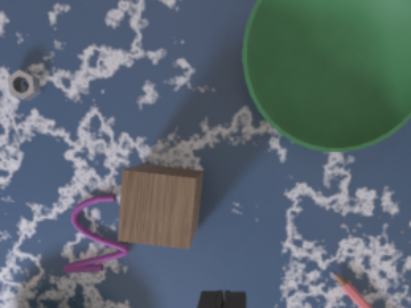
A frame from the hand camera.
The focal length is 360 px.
For a straight-on approach to the nut, what lateral and vertical repositioning does the gripper need first? -> 6.8 inches left and 2.6 inches up in the gripper's frame.
lateral/vertical alignment correction for the bowl at (341, 49) -> Move 3.1 inches right and 3.5 inches up.
What is the projected distance from the fingertips to the nut along the approach direction? -> The nut is 6.6 inches ahead.
